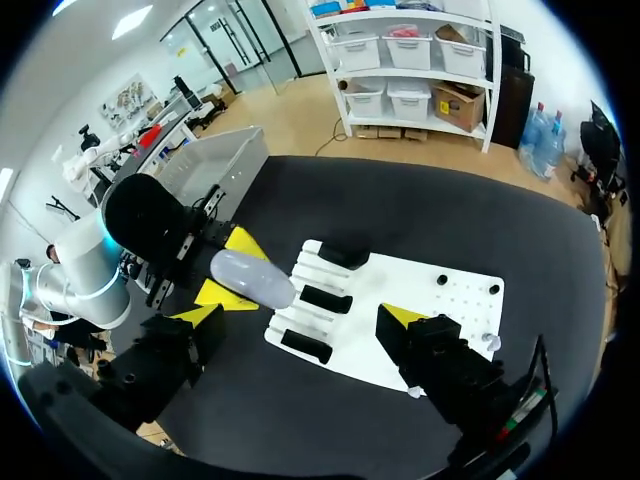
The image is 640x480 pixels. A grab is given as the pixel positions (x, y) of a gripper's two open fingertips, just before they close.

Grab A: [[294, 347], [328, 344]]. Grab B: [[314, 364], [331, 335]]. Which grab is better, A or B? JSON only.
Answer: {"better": "B", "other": "too_narrow"}

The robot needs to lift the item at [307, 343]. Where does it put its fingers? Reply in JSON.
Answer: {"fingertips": [[304, 361], [317, 330]]}

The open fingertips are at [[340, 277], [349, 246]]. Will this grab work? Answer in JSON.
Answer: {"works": true}

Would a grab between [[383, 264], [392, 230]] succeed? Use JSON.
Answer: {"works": false, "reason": "misses"}

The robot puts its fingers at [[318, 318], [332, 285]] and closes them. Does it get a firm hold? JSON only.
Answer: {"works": true}

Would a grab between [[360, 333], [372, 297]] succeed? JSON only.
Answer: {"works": false, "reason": "misses"}

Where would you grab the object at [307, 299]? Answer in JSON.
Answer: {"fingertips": [[322, 318], [334, 286]]}

